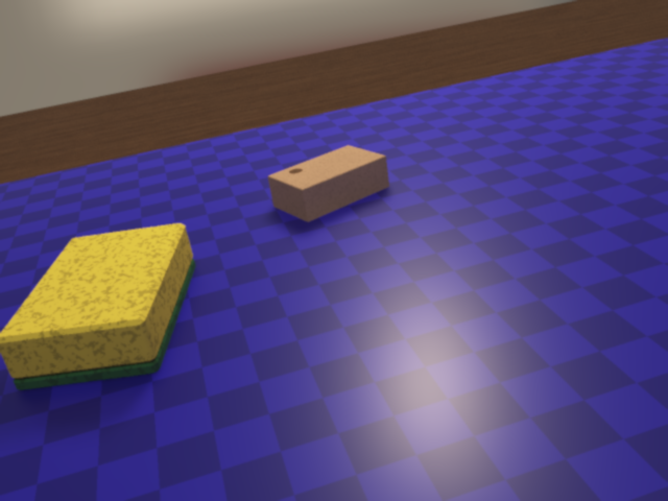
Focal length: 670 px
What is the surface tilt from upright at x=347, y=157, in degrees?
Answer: 90
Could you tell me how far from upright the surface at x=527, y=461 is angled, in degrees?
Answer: 90
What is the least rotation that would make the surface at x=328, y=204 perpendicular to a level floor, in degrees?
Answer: 0
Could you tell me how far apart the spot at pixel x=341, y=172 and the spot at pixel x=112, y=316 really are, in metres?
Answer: 0.19
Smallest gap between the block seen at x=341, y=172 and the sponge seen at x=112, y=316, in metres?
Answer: 0.08
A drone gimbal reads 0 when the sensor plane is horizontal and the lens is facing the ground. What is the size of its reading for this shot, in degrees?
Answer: 63
